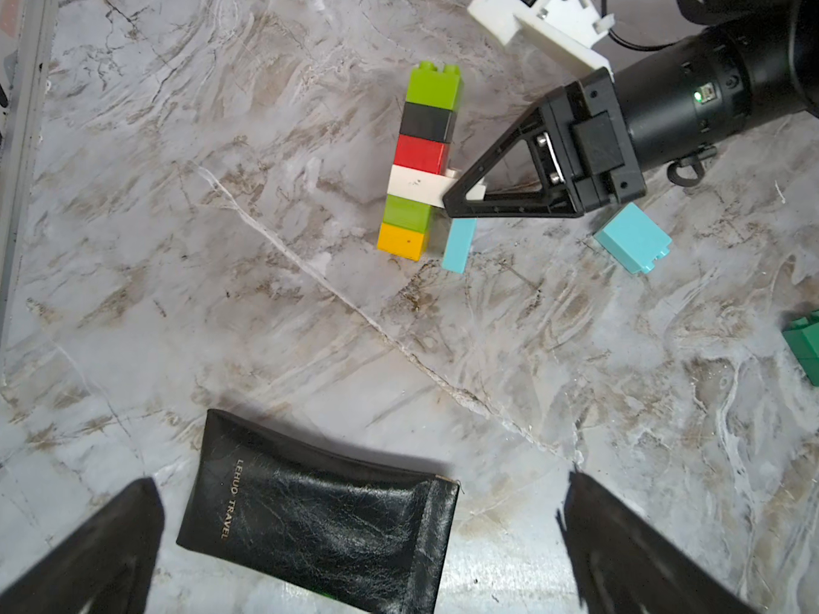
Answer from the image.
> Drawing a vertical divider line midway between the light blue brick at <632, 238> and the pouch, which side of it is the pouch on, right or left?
Left
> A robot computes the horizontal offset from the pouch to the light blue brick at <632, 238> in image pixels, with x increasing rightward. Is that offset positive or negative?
Positive
